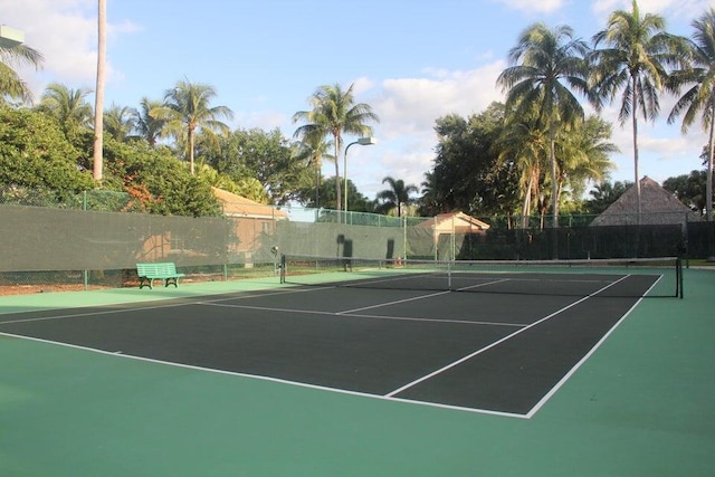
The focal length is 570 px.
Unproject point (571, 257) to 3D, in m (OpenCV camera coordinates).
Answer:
(11.83, 1.05, 31.41)

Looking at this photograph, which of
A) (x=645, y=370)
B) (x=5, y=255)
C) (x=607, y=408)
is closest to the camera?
(x=607, y=408)

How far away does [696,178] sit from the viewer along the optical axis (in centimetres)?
6519

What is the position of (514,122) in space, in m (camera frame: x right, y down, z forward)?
(10.06, -7.44, 36.38)

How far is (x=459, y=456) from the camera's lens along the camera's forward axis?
379cm

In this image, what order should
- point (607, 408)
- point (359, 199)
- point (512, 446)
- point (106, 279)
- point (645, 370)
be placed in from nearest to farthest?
point (512, 446), point (607, 408), point (645, 370), point (106, 279), point (359, 199)

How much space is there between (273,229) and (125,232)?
6.55 meters

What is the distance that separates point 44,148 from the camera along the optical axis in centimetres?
1638

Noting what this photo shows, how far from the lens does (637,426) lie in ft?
14.5

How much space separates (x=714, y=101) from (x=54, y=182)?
3262 centimetres

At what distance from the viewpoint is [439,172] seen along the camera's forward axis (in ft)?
157

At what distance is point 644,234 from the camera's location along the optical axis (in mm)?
29375

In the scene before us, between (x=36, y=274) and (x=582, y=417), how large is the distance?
14990 mm

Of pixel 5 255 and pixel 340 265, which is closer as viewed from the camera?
pixel 5 255

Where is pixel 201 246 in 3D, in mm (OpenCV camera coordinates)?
(-5421, 272, 19750)

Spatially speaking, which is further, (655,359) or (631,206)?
(631,206)

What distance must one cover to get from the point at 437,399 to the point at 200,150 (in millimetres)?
51565

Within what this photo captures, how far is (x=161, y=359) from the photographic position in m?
7.00

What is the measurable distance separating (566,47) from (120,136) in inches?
1202

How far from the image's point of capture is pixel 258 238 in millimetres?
22031

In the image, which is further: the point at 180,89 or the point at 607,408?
the point at 180,89

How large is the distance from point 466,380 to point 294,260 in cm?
1917

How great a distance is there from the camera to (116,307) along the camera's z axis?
1254cm
